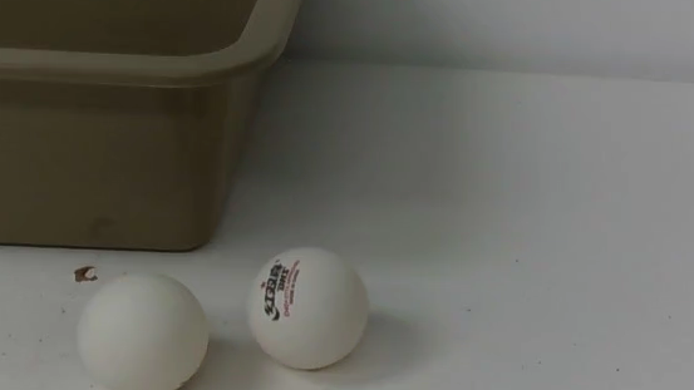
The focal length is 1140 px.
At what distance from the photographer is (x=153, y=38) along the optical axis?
0.560 m

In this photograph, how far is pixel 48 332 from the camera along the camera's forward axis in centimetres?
40.3

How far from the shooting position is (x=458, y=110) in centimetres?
55.2

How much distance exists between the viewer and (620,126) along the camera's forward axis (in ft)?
1.775

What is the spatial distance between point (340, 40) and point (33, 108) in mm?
249

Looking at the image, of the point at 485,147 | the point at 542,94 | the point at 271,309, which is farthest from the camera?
the point at 542,94

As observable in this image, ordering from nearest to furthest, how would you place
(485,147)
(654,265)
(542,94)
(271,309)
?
(271,309)
(654,265)
(485,147)
(542,94)

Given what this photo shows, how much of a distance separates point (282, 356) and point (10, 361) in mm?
95

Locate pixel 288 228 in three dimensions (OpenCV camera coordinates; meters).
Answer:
(-0.024, 0.014, 0.462)

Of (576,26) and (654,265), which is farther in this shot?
(576,26)

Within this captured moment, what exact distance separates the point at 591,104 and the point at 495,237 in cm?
13.3

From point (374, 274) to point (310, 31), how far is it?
8.05 inches

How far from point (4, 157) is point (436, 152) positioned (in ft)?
0.650

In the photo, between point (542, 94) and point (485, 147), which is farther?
point (542, 94)

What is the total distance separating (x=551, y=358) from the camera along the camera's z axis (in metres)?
0.392

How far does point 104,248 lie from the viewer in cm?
44.5

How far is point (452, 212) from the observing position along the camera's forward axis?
18.60 inches

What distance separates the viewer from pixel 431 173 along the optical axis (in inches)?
19.74

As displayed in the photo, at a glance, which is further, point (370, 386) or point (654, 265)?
point (654, 265)

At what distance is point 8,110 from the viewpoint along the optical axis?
0.382m

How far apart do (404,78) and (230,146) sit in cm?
17.3

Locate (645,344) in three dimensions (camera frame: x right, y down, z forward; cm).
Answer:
(10.7, 5.3, 39.9)

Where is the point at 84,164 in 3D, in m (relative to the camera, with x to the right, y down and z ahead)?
(-0.091, -0.010, 0.400)
